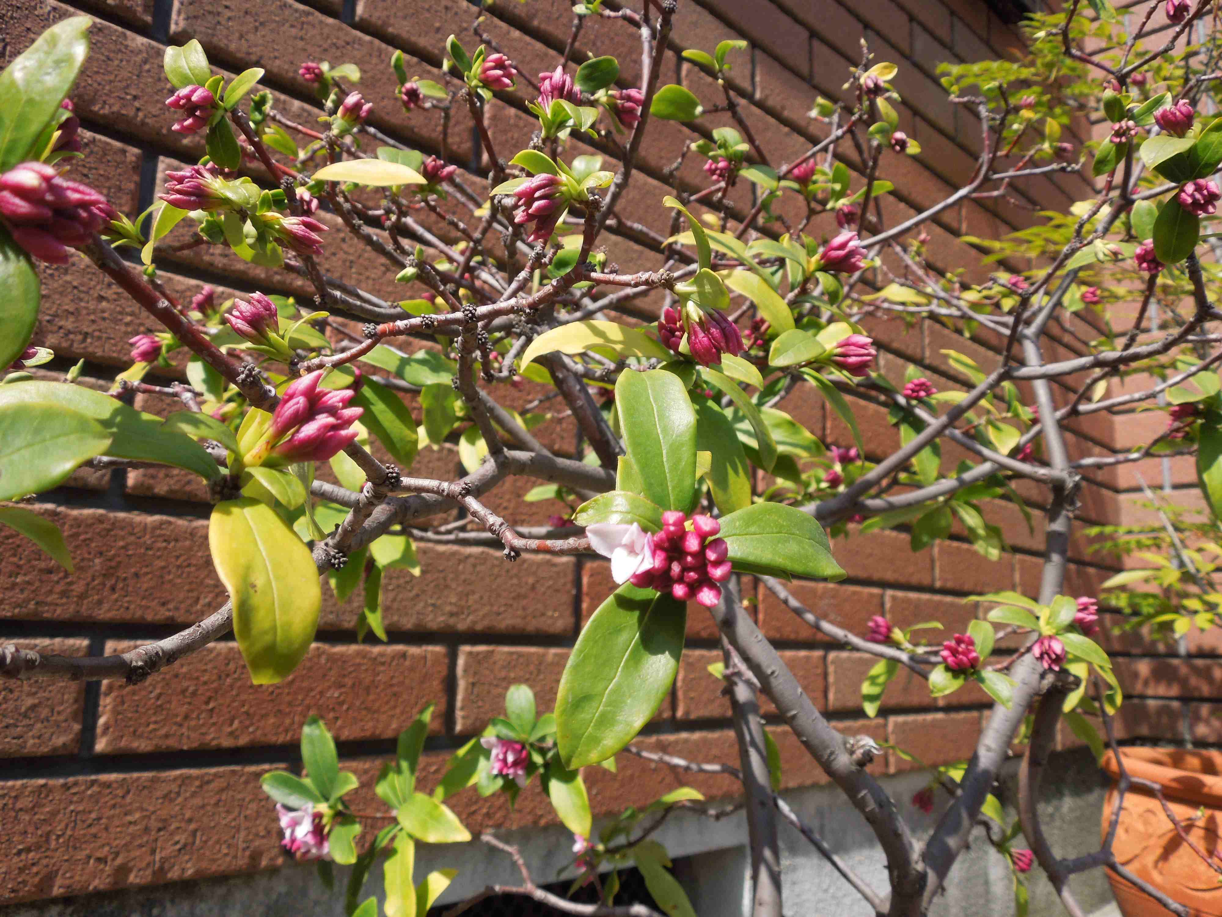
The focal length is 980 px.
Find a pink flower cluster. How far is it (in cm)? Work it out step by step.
Location: (687, 560)
Edges: (680, 601), (696, 516)
Span in the image = √((696 − 680)² + (601 − 516)²) = 86 px
True span ≈ 2.5 cm
Depth = focal length × true span / span in the image = 980 × 2.5 / 86 = 28.5 cm
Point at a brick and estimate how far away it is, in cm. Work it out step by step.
Location: (270, 709)
Edges: (99, 714), (444, 683)
Span in the image = √((444 − 99)² + (714 − 683)²) = 346 px
True span ≈ 23.0 cm
Depth = focal length × true span / span in the image = 980 × 23.0 / 346 = 65.1 cm
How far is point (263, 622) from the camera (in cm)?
24.9
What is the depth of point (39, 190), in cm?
22.3
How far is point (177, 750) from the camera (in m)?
0.608
